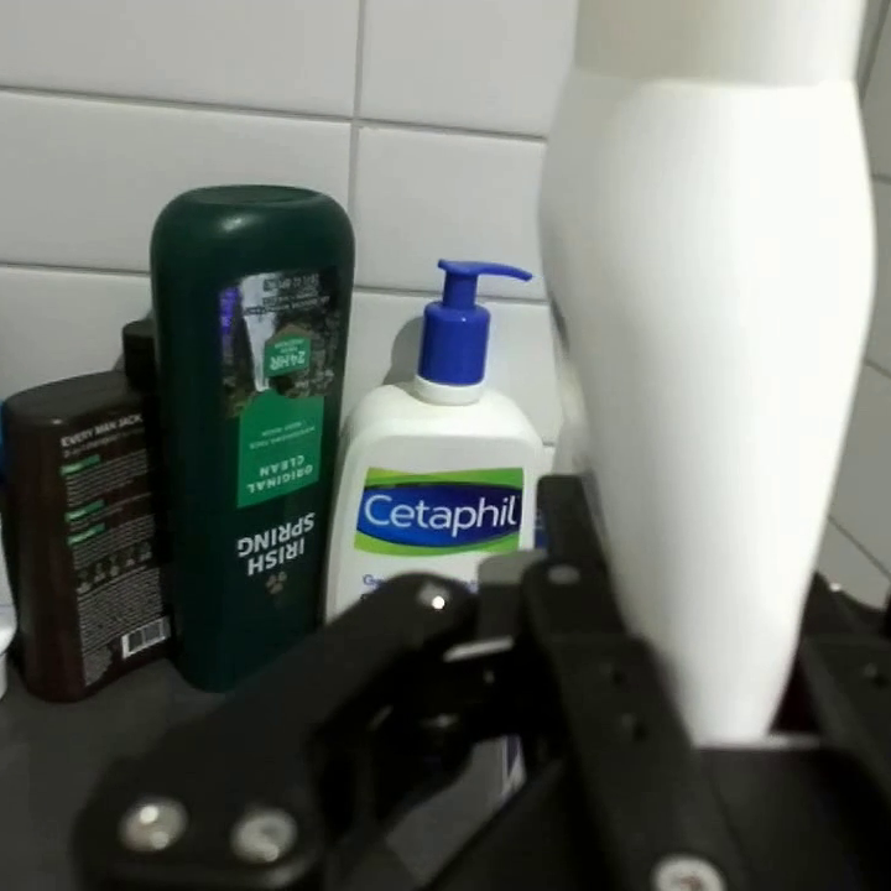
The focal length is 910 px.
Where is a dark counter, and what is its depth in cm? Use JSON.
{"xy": [31, 793], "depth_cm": 36.6}
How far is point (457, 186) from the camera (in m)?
0.415
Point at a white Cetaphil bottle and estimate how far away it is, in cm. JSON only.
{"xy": [437, 483], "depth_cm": 40.4}
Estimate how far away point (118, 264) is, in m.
0.411
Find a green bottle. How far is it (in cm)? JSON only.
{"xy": [258, 420], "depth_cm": 37.7}
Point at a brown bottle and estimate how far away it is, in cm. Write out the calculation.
Location: (84, 557)
Edges: (71, 378), (93, 692)
Span in pixels = sqrt((93 - 71)^2 + (692 - 378)^2) = 315 px
Real span: about 14.4 cm
Distance = focal length * real span / span in pixels = 910 * 14.4 / 315 = 41.6 cm
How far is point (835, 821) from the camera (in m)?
0.085
